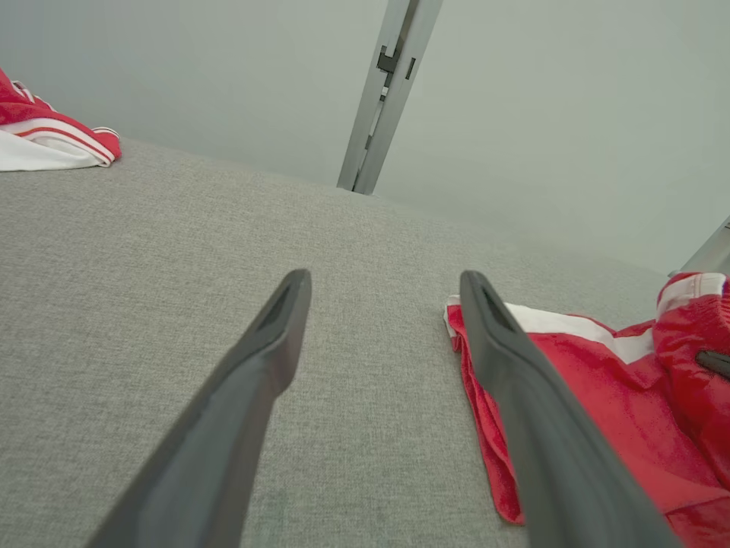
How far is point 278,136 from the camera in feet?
2.163

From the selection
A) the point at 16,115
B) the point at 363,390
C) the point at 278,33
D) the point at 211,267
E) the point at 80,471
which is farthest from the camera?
the point at 278,33

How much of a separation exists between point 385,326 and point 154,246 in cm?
16.5

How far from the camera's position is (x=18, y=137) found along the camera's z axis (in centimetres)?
28.1

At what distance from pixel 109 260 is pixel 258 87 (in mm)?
483

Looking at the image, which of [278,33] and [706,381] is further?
[278,33]

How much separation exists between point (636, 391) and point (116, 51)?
0.771 meters

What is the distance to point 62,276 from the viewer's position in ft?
0.688

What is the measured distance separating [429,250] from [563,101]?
54.5 cm

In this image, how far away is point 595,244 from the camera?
3.013 ft

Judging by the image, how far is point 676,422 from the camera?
24.7cm

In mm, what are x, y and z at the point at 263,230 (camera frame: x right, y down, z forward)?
(-82, -36, 301)

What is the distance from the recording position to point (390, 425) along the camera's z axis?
203 millimetres

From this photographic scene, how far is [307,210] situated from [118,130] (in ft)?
1.585

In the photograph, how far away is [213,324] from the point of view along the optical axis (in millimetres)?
216

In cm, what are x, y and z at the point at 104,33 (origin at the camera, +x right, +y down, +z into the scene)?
(-38.9, -35.9, 53.1)

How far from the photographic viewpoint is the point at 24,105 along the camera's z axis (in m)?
0.291

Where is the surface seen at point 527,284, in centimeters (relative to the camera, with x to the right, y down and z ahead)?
(16.4, 1.0, 36.8)

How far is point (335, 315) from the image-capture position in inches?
9.86

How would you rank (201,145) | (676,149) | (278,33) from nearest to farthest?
(278,33)
(201,145)
(676,149)

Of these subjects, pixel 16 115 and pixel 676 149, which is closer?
pixel 16 115

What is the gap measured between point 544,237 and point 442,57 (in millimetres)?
494

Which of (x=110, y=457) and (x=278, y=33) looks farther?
(x=278, y=33)
